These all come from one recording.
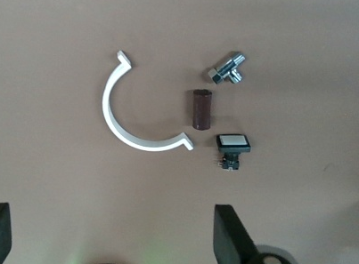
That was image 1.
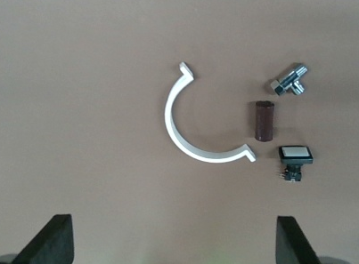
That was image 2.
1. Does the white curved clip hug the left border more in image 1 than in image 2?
Yes.
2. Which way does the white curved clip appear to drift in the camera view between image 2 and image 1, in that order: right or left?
Left.
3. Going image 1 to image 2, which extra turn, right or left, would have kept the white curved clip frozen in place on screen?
Right.
